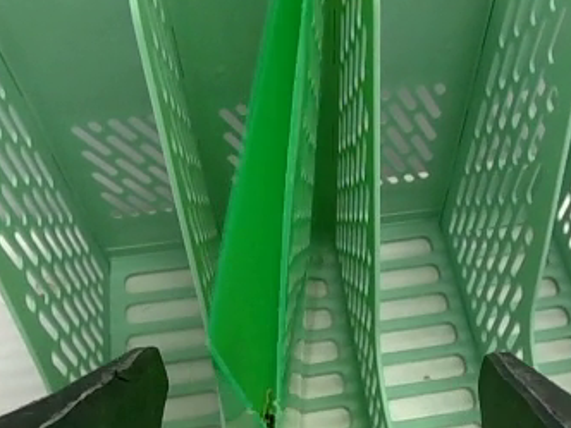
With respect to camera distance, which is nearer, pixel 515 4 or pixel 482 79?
pixel 515 4

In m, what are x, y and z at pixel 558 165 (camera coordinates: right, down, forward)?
(0.116, -0.021, 0.282)

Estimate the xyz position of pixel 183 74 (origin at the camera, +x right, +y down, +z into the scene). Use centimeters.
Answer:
(-5.1, -6.9, 35.7)

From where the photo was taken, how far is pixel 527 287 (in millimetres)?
327

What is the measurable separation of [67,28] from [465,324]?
0.953 feet

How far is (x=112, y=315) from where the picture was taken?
1.498 ft

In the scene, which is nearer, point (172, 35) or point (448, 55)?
point (172, 35)

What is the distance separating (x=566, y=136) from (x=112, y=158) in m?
0.250

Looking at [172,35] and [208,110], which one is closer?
[172,35]

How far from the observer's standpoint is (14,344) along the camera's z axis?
45.7 cm

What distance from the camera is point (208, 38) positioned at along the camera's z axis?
341 mm

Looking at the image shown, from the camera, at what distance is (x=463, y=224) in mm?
428

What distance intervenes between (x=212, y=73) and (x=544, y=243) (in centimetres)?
18.5

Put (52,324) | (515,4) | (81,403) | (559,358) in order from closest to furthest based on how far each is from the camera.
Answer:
(81,403), (515,4), (52,324), (559,358)

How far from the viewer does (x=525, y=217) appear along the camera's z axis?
1.068ft

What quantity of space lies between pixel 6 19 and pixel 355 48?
6.21 inches

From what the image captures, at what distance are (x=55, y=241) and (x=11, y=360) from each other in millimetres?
126

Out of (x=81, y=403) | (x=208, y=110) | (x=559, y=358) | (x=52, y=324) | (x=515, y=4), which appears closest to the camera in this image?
(x=81, y=403)

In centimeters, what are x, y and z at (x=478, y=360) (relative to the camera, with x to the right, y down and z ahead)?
(12.5, 9.4, 42.1)

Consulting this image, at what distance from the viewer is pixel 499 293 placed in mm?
376

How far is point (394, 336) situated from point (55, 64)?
25.6 centimetres

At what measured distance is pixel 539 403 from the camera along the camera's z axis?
10.2 centimetres

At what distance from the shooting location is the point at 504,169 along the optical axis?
34.6cm
